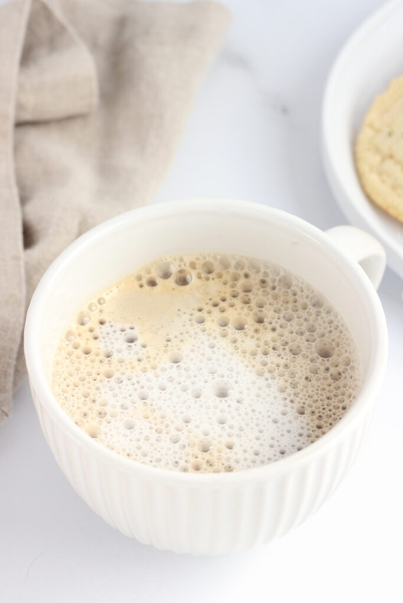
I'm curious how wide the white mug at [209, 494] is. [inches] Use a full sentence. Edge to edge, the white mug at [209, 494] spans 4.0 inches.
The frothy foam layer at [206, 365] length (inches)? Use a full sentence. Lengthwise, the frothy foam layer at [206, 365] comes in at around 3.7 inches.
The white mug at [209, 494] or the frothy foam layer at [206, 365]: which one is nearer the camera? Use a full sentence. Between the white mug at [209, 494] and the frothy foam layer at [206, 365], the one closer to the camera is the white mug.
